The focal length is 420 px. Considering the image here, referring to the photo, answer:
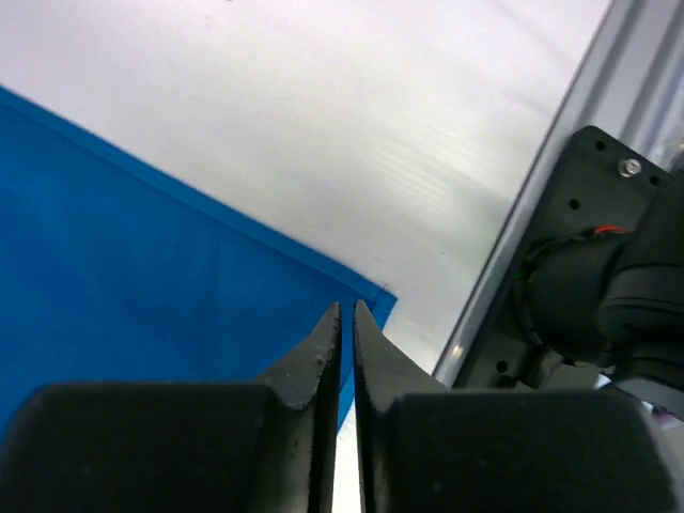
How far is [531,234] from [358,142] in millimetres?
108

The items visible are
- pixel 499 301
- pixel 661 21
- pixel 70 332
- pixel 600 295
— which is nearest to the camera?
pixel 600 295

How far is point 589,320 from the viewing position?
0.569 ft

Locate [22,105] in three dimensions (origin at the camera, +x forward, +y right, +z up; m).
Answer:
(0.194, -0.152, 0.072)

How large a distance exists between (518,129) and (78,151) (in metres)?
0.23

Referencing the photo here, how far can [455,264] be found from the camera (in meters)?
0.23

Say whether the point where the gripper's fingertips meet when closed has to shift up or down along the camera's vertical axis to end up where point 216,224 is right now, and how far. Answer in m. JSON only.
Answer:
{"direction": "up", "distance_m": 0.035}

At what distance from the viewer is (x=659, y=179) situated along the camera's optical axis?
0.25 meters

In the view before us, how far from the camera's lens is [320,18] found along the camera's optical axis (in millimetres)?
225

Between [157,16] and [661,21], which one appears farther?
[661,21]

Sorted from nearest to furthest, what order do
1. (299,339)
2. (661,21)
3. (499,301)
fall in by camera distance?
(299,339), (499,301), (661,21)

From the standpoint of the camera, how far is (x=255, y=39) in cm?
21.7

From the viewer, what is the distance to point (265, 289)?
0.21 meters

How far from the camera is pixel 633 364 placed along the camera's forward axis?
4.73 inches

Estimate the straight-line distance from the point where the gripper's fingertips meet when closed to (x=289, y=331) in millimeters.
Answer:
69

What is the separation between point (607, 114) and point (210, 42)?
0.23 metres

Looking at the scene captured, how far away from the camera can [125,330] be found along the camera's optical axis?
0.20m

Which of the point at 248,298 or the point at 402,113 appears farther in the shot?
the point at 402,113

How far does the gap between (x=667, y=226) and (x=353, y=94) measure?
0.521 feet

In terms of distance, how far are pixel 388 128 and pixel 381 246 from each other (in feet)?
0.21

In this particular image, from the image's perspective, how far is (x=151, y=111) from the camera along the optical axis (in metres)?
0.20

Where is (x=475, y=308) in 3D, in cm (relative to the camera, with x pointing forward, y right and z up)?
(22.8, 6.9, -2.7)

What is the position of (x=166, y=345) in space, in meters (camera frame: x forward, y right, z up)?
(0.198, -0.086, -0.042)

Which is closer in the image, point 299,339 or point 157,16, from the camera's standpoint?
point 299,339

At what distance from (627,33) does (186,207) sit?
287mm

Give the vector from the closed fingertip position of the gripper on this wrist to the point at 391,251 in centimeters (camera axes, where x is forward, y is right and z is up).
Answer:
(7.3, 2.5, 2.2)

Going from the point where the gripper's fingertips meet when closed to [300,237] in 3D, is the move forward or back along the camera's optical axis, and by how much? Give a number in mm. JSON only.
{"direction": "forward", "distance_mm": 65}
